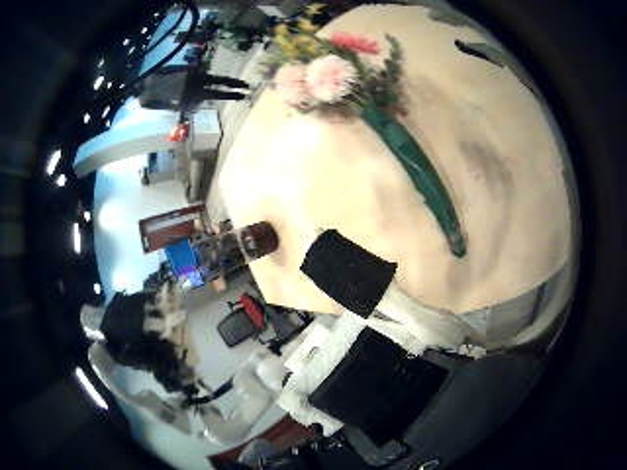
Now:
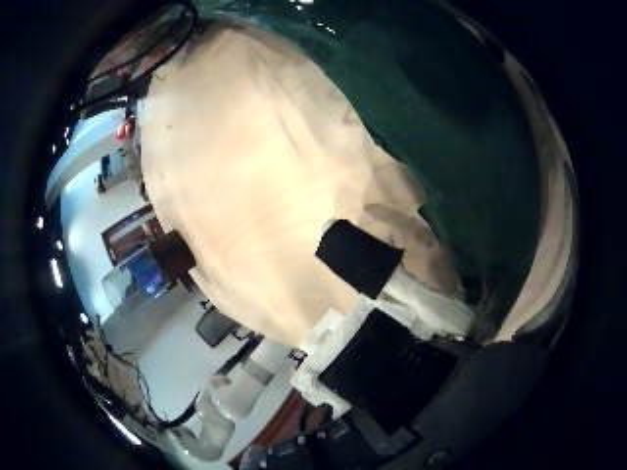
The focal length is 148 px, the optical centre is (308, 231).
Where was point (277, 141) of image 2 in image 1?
[386, 184]
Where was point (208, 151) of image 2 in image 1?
[347, 179]
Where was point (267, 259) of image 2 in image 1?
[367, 231]
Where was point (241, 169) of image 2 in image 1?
[368, 190]
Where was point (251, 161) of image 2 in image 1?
[374, 188]
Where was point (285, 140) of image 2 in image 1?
[389, 184]
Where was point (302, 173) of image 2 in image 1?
[394, 195]
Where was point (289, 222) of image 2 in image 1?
[385, 212]
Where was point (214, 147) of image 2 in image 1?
[352, 178]
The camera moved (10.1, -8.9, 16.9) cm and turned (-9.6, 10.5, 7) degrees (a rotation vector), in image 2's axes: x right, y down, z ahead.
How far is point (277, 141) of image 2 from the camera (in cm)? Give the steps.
In image 1: (386, 184)
Lens distortion: too large to triangulate
Depth ≈ 7.5 cm
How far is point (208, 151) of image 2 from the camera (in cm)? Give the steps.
In image 1: (347, 179)
Lens distortion: too large to triangulate
Depth ≈ 10.7 cm
